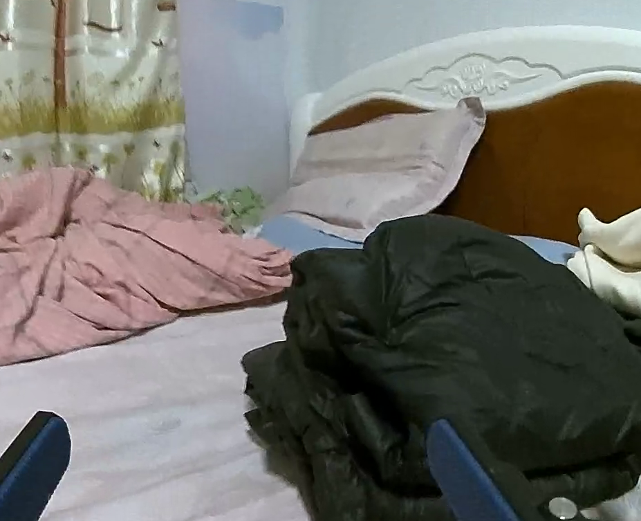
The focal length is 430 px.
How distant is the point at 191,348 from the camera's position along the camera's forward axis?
1.500ft

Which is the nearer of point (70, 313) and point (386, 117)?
point (70, 313)

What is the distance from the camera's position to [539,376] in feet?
0.652

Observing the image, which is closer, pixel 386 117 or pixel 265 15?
pixel 386 117

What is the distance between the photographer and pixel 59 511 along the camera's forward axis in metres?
0.191

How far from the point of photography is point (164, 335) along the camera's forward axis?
485 mm

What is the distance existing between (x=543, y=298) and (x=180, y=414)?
0.969ft

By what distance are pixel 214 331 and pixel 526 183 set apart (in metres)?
0.664

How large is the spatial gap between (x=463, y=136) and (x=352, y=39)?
0.647 metres

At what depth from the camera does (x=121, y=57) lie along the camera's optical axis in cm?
101.7

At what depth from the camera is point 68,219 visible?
2.139ft

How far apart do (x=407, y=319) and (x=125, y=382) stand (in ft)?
0.948

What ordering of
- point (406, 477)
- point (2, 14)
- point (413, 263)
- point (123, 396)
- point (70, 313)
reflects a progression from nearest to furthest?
1. point (406, 477)
2. point (413, 263)
3. point (123, 396)
4. point (70, 313)
5. point (2, 14)

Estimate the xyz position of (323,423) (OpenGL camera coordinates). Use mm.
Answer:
(4, -84, -210)

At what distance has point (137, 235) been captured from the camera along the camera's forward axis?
54.4 cm

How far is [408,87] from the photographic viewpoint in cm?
102.7

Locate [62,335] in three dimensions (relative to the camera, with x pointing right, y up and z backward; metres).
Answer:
(-0.289, -0.082, -0.409)

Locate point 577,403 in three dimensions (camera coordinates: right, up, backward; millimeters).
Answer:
(144, -72, -191)

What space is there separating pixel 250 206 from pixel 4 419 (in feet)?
3.711

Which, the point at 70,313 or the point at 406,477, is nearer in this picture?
the point at 406,477

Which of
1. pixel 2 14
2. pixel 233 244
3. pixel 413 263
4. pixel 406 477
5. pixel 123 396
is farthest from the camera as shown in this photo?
pixel 2 14

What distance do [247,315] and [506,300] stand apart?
39.3 centimetres

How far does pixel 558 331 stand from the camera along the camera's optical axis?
0.229 meters
